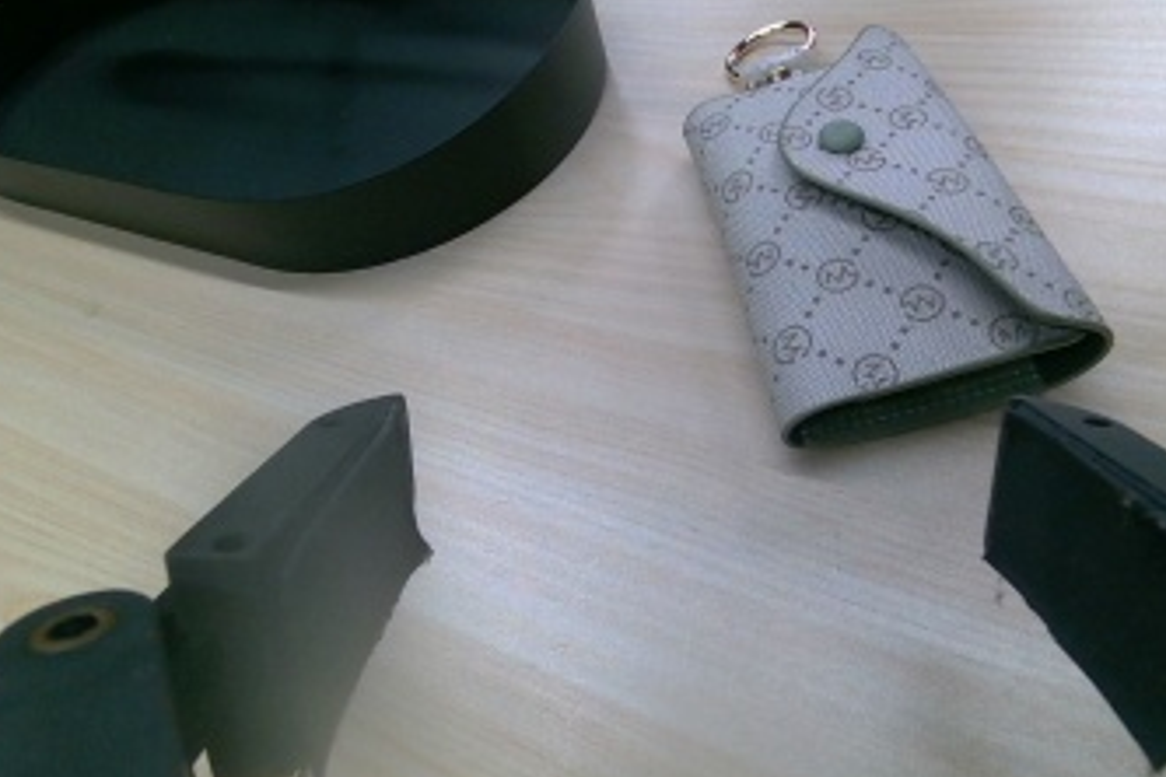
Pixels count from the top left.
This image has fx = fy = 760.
Question: Quick check: width of the grey patterned key pouch near x=926, y=316?
Options: 0.024 m | 0.037 m | 0.059 m
Answer: 0.059 m

